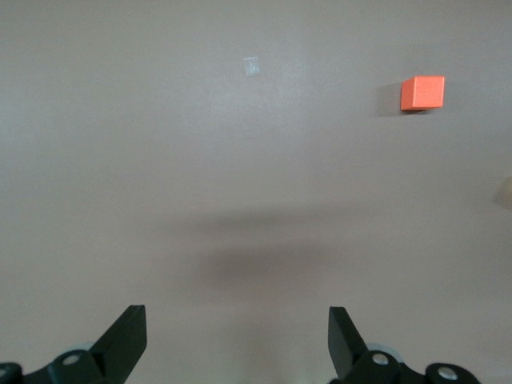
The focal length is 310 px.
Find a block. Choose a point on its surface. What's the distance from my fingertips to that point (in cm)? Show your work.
Where the fingertips would meet: at (239, 312), depth ≈ 16.4 cm
Block: at (422, 91), depth ≈ 50.2 cm
Ahead = object depth - fingertip depth = 50.2 - 16.4 = 33.8 cm
Right of the fingertips ≈ 27.7 cm
Down from the fingertips ≈ -23.2 cm
Total distance = √(ahead² + right² + down²) = √(33.8² + 27.7² + (-23.2)²) = 49.5 cm
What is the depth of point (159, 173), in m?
0.58
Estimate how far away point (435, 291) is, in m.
0.61
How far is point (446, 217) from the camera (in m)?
0.58
